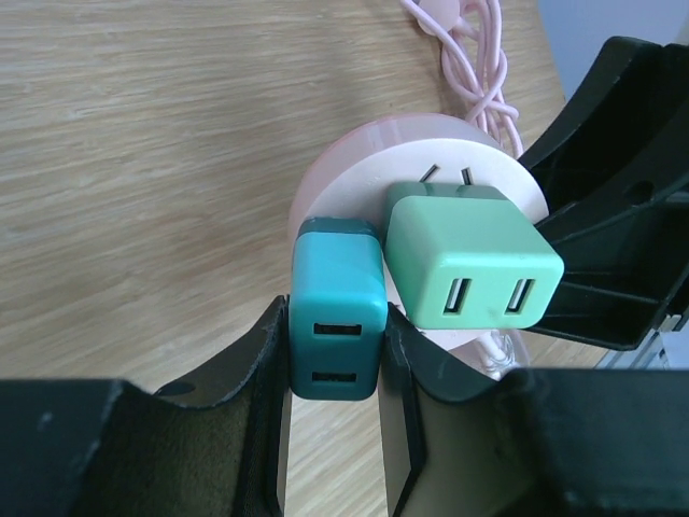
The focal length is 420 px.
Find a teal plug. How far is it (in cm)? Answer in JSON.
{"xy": [337, 275], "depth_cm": 11.4}
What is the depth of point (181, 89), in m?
0.255
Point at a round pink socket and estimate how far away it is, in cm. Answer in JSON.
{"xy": [355, 183], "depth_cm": 13.9}
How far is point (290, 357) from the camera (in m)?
0.121
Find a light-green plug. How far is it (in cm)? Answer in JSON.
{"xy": [474, 253], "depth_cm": 10.6}
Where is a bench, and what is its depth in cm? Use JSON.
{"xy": [140, 162], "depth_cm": 23.8}
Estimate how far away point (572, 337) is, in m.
0.162
